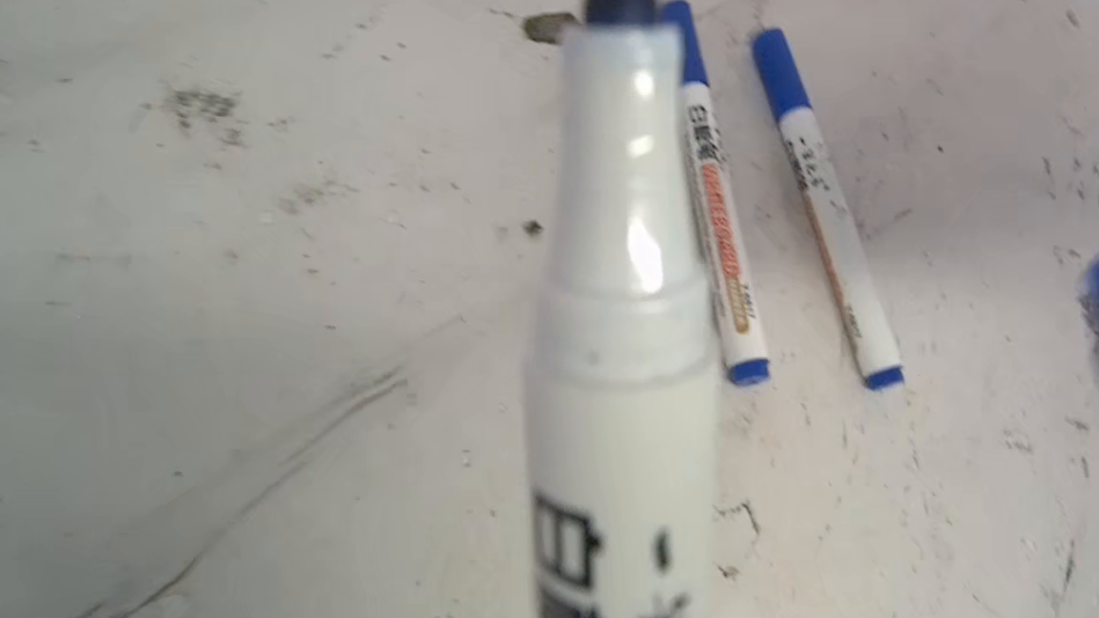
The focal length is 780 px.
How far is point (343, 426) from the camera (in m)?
0.209
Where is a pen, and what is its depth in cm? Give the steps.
Position in the image: (620, 369)
Endpoints: (530, 479), (713, 479)
Apparent size = 713 - 530 = 183 px
Actual size: about 1.3 cm
Depth = focal length * actual size / apparent size = 780 * 1.3 / 183 = 5.5 cm
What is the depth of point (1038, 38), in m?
0.401
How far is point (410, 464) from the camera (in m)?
0.212
